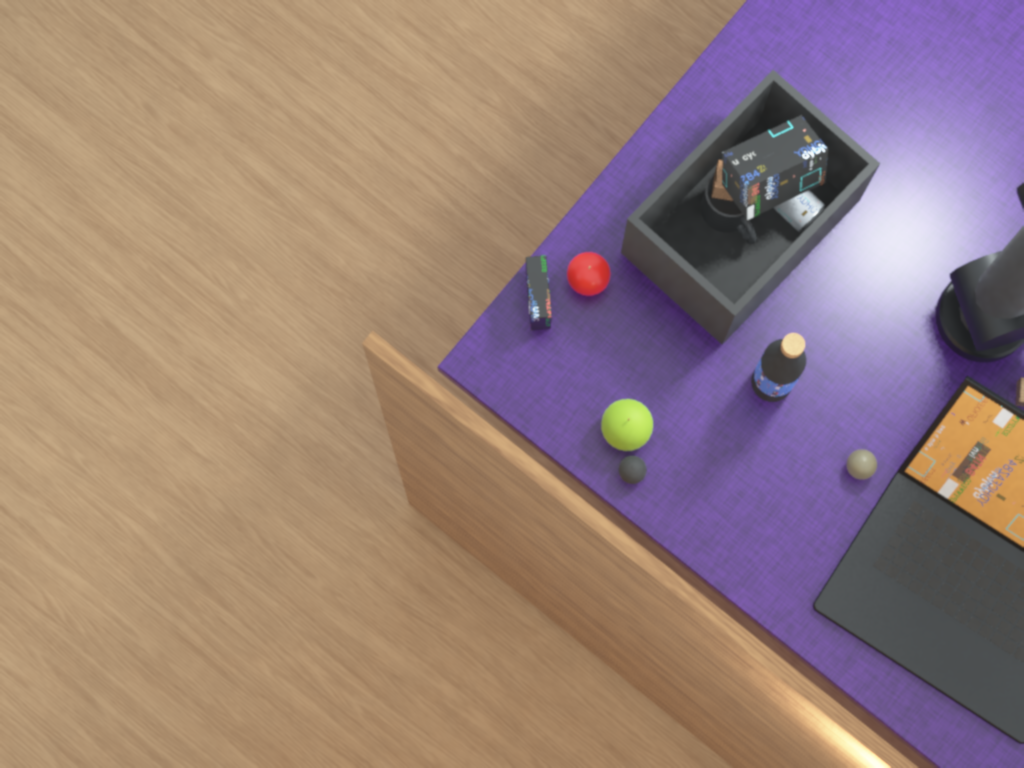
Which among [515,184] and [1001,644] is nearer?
[1001,644]

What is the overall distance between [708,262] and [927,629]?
23.94 inches

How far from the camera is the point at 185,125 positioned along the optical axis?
3.860m

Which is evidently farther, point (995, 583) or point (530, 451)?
point (530, 451)

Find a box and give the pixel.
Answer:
(538, 293)

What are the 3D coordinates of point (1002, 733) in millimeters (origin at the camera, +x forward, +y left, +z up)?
(2864, -679, -484)

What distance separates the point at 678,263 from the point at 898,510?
475mm

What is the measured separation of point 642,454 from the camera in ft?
9.669

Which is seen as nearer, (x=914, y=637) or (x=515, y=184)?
(x=914, y=637)

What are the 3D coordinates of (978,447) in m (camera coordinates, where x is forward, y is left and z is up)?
(2.834, -0.639, -0.087)

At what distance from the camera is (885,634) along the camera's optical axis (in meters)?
2.881

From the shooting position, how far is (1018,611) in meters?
2.887

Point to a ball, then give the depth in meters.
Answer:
[861, 464], 2.902 meters

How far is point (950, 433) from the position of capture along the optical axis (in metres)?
2.843

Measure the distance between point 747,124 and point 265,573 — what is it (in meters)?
1.260

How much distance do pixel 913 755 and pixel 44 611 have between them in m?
1.550

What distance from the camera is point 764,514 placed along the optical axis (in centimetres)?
292.9

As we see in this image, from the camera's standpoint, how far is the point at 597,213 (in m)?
3.024

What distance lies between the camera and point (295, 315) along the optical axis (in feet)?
12.409
